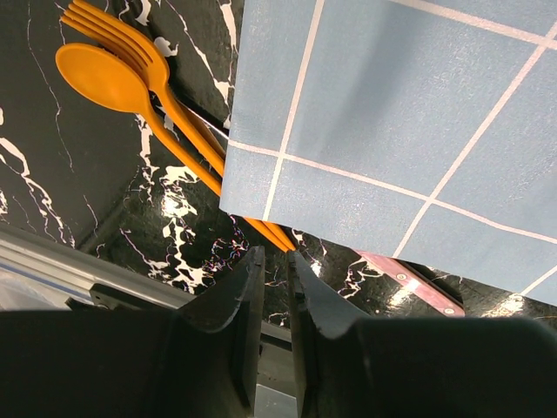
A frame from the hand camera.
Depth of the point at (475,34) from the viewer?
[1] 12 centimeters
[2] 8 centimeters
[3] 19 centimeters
[1]
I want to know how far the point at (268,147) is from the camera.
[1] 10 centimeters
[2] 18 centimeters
[2]
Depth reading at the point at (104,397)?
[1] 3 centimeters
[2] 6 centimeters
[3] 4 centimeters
[1]
